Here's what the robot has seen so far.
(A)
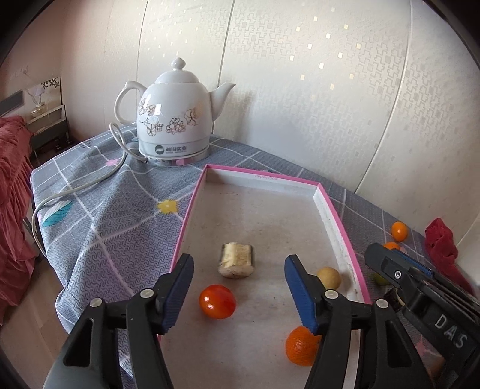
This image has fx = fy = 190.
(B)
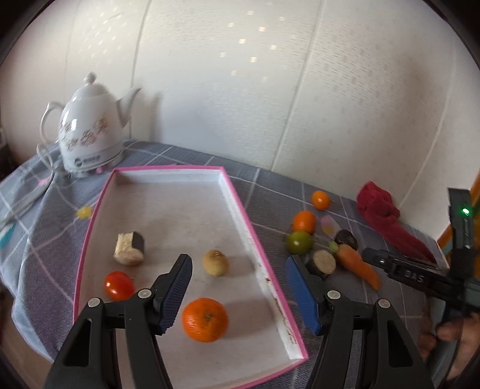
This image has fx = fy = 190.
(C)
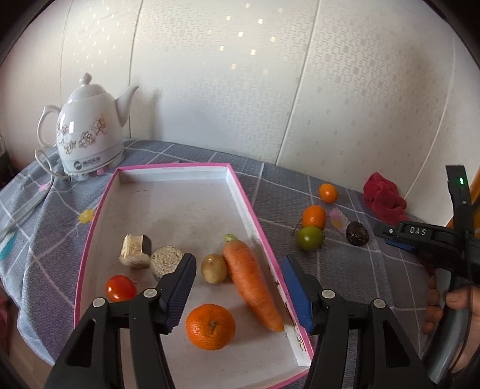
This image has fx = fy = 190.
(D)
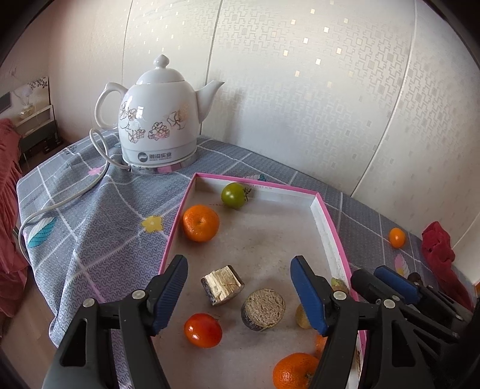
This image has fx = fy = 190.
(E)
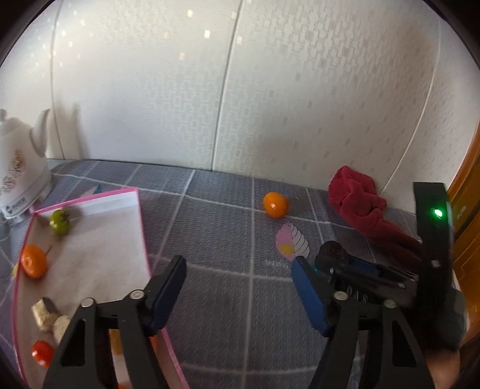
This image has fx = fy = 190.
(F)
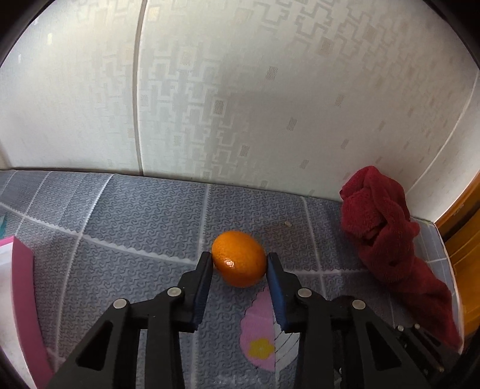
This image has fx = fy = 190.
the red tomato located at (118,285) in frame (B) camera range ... 0.128 metres
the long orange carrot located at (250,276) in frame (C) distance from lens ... 0.158 metres
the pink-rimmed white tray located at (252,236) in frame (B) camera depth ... 0.206 metres
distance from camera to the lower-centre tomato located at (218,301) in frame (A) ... 0.130 metres
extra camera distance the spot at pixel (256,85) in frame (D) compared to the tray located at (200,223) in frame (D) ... 0.125 metres
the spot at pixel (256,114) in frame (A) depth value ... 0.382 metres
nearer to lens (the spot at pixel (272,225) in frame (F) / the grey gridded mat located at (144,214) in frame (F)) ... the grey gridded mat located at (144,214) in frame (F)
